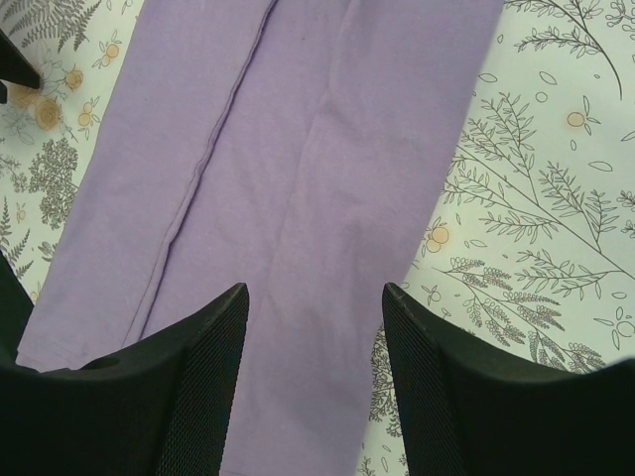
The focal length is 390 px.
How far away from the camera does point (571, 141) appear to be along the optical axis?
0.215m

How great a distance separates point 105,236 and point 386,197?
0.220 m

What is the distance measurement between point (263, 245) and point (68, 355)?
0.622 ft

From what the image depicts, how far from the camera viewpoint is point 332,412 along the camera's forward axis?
0.804ft

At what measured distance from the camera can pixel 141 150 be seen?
0.298m

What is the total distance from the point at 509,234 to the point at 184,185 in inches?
8.67

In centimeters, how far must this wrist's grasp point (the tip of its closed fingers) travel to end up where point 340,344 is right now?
10.8

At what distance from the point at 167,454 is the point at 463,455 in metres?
0.054

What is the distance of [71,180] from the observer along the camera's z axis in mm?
322

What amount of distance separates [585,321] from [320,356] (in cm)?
15.1

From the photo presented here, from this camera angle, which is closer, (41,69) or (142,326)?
(142,326)

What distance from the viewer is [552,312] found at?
0.213 m

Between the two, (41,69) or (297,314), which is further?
(41,69)

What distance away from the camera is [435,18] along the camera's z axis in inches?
9.33

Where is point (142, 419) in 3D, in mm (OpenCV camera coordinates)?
(-28, 29, 62)

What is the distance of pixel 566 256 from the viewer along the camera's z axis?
213mm

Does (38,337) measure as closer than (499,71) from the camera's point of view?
No

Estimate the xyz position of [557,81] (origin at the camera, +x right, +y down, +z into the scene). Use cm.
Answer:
(13.6, -9.1, 21.9)

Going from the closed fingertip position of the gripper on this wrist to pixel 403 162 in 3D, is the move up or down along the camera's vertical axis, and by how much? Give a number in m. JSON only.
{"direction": "up", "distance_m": 0.068}

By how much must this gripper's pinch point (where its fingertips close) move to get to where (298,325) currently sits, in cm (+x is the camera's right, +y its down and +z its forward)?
(-1.1, 3.5, 10.5)

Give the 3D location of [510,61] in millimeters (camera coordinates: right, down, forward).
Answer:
(113, -106, 227)

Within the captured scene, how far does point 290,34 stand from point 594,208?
0.219 m

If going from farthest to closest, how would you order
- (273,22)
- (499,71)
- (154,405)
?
1. (273,22)
2. (499,71)
3. (154,405)

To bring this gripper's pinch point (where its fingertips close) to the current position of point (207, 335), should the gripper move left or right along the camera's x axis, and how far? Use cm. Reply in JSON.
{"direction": "left", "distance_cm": 2.6}

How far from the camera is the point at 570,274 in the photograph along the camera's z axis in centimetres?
21.2

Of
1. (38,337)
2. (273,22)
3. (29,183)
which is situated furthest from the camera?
(29,183)

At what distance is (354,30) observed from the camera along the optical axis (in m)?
0.252
